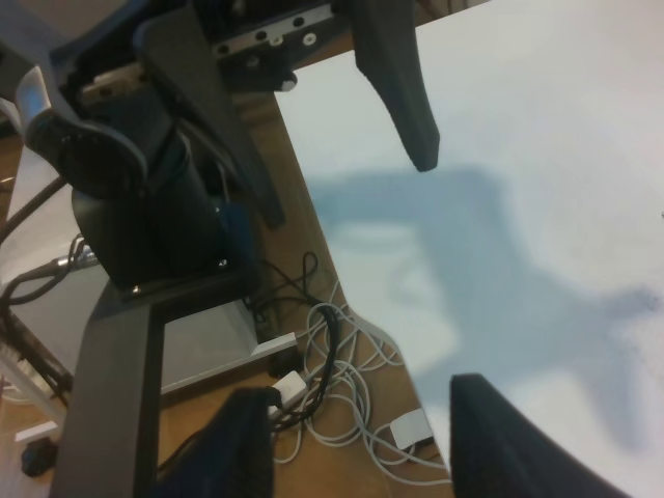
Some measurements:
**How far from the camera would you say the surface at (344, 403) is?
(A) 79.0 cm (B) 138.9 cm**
(B) 138.9 cm

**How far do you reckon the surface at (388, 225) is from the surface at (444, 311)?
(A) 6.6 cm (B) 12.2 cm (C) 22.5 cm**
(B) 12.2 cm

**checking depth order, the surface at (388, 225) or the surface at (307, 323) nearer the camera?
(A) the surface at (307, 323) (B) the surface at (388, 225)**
(B) the surface at (388, 225)

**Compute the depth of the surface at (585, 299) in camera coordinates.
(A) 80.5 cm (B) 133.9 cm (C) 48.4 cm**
(C) 48.4 cm

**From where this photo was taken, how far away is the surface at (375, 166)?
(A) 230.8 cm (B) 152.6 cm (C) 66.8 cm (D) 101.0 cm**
(C) 66.8 cm

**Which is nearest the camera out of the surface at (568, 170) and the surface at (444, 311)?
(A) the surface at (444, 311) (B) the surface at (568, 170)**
(A) the surface at (444, 311)

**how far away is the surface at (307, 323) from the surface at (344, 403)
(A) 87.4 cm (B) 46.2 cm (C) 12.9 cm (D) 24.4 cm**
(D) 24.4 cm

